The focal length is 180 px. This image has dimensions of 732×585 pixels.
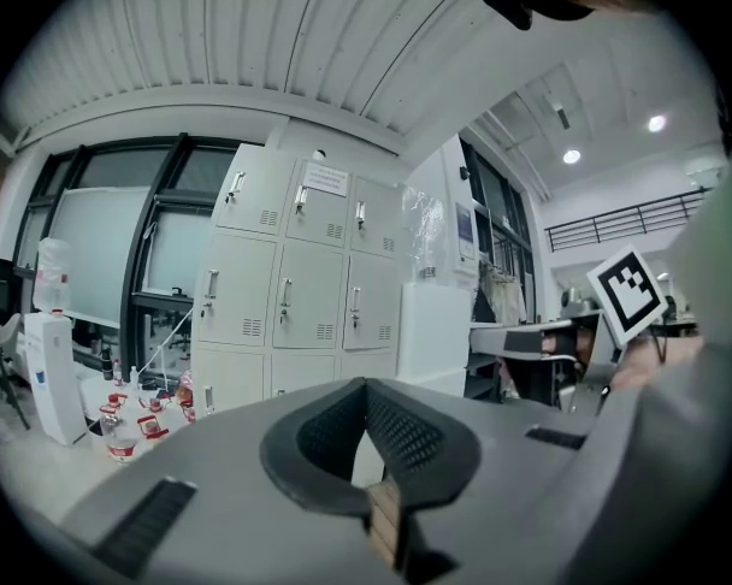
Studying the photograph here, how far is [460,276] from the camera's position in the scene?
6.137 feet

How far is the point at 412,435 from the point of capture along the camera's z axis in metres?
0.067

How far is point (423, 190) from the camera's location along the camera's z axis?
1727 millimetres

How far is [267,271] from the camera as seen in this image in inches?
26.26

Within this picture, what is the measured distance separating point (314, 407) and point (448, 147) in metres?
3.196

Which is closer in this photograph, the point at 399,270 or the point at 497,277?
the point at 399,270

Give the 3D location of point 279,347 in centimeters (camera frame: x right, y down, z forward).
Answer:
(-34.0, 21.9, 66.6)

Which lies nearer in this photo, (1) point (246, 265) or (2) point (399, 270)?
(1) point (246, 265)

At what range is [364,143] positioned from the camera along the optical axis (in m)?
1.470

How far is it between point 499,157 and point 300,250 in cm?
517.0

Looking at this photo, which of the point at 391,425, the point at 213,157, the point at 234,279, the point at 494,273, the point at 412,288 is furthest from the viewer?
the point at 494,273

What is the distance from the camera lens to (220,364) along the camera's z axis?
560mm

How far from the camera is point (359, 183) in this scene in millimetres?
877

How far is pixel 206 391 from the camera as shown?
0.519m

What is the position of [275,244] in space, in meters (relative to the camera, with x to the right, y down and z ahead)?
(-0.370, -0.194, 0.684)

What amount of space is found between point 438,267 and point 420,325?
416 millimetres

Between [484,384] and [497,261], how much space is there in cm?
257.5

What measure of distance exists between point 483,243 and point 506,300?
42.85 inches

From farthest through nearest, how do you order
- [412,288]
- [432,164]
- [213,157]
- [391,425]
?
[432,164] → [213,157] → [412,288] → [391,425]

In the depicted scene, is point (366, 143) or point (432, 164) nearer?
point (366, 143)

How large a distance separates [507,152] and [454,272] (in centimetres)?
440.2

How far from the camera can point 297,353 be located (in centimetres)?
69.5

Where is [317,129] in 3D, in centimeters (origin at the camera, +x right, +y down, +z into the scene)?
(-43.1, -146.8, 127.4)
